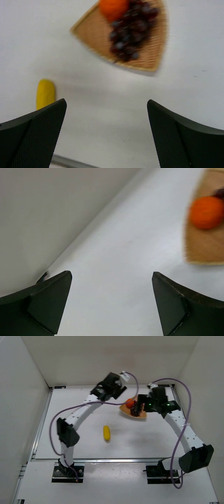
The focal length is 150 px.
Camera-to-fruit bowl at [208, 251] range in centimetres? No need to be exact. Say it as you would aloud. thirty-two centimetres
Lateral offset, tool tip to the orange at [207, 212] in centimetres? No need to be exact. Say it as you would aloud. right nineteen centimetres
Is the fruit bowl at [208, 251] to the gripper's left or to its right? right
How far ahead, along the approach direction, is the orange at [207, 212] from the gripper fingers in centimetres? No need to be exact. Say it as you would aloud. seventeen centimetres
